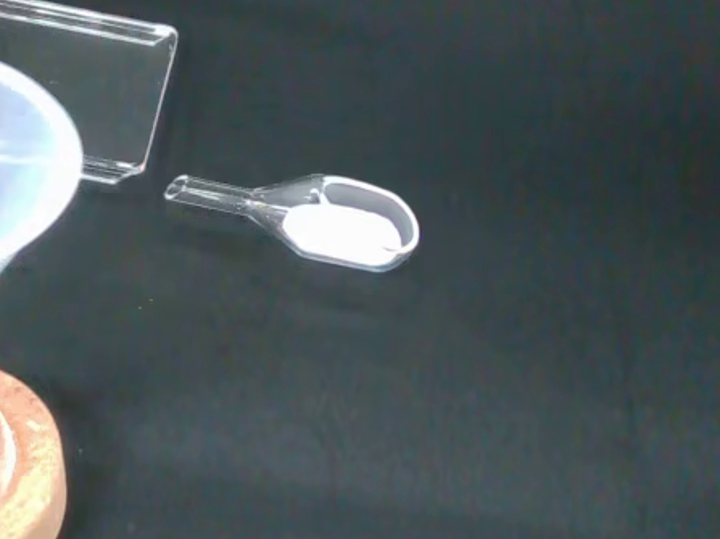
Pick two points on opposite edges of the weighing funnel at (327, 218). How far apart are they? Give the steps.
True size: about 11.0 cm
Edge pixels: (167, 187), (418, 237)
Size in the image = sqrt((418 - 167)^2 + (237 - 187)^2) = 256 px
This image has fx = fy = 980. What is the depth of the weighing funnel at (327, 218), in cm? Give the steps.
Depth = focal length * true size / size in the image = 980 * 11.0 / 256 = 42.1 cm
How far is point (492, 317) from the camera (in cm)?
41.2
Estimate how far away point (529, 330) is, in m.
0.41
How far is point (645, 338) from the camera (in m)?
0.42
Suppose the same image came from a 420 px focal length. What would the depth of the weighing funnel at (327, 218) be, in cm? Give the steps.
Depth = focal length * true size / size in the image = 420 * 11.0 / 256 = 18.0 cm
